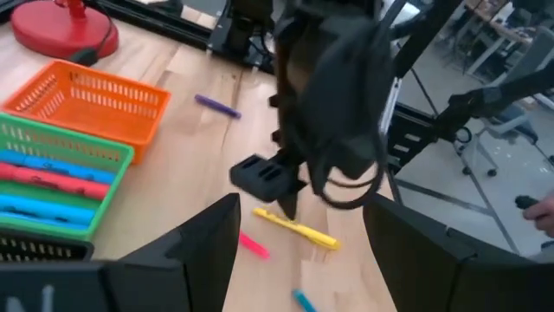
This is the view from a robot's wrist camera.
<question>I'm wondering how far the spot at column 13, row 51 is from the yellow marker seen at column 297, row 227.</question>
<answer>Around 50.6 cm.</answer>
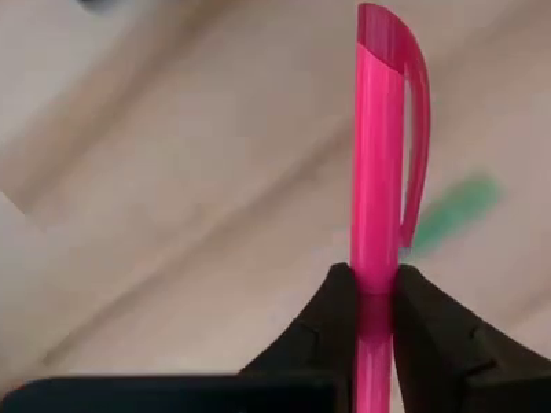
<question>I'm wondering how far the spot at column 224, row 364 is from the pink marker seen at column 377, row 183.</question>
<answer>Around 19.0 cm.</answer>
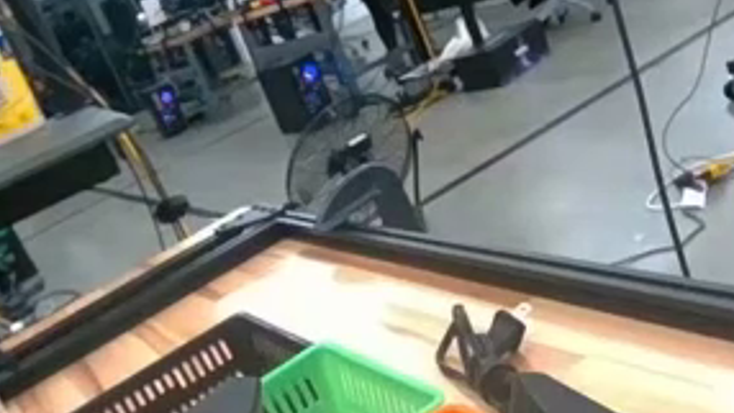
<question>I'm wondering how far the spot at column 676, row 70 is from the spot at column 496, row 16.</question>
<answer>Around 168.4 cm.</answer>
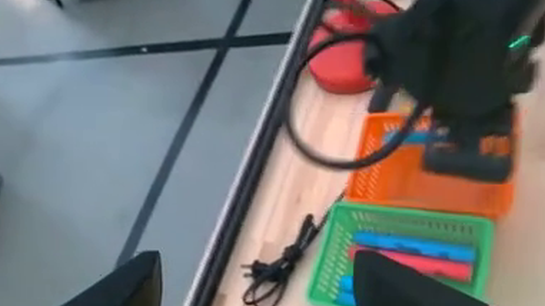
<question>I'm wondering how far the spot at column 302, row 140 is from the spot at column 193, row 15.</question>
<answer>Around 209.3 cm.</answer>
